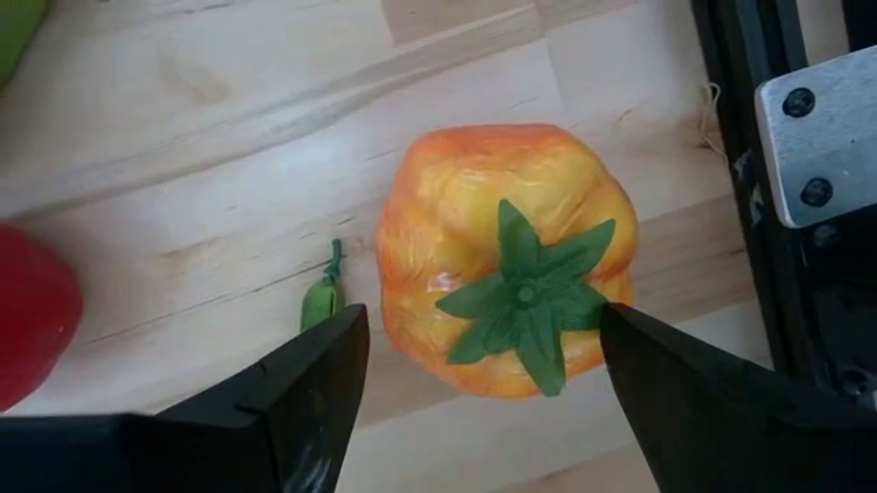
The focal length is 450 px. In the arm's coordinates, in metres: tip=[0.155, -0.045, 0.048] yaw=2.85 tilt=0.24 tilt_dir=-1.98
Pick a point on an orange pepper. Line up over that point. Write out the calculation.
Orange pepper: at (510, 258)
Spot straight below the gripper: (488, 324)
Error right in the picture ≈ 0.004 m
Error up in the picture ≈ 0.017 m
Picture right, in the arm's axes = (cos(yaw), sin(yaw)) = (cos(2.85), sin(2.85)) = (-0.958, 0.287)
Picture up, in the arm's axes = (-sin(yaw), cos(yaw)) = (-0.287, -0.958)
Move = error right * picture right + error up * picture up = 0.004 * (-0.958, 0.287) + 0.017 * (-0.287, -0.958) = (-0.009, -0.015) m
Target = tip + move = (0.155, -0.045) + (-0.009, -0.015) = (0.146, -0.060) m
Distance to move = sqrt((-0.009)^2 + (-0.015)^2) = 0.017 m
Lined up before the move (within 0.02 m)? 0.017 < 0.02, so yes
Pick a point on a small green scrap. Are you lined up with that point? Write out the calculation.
Small green scrap: at (318, 300)
Spot straight below the gripper: (488, 324)
Error right in the picture ≈ -0.055 m
Error up in the picture ≈ -0.007 m (as if seen from straight overhead; perspective puts the point's pixel above the landing spot)
Picture right, in the arm's axes = (cos(yaw), sin(yaw)) = (cos(2.85), sin(2.85)) = (-0.958, 0.287)
Picture up, in the arm's axes = (-sin(yaw), cos(yaw)) = (-0.287, -0.958)
Move = error right * picture right + error up * picture up = -0.055 * (-0.958, 0.287) + (-0.007) * (-0.287, -0.958) = (0.055, -0.009) m
Target = tip + move = (0.155, -0.045) + (0.055, -0.009) = (0.210, -0.054) m
Distance to move = sqrt(0.055^2 + (-0.009)^2) = 0.056 m
Lined up (within 0.02 m)? 0.056 >= 0.02, so no
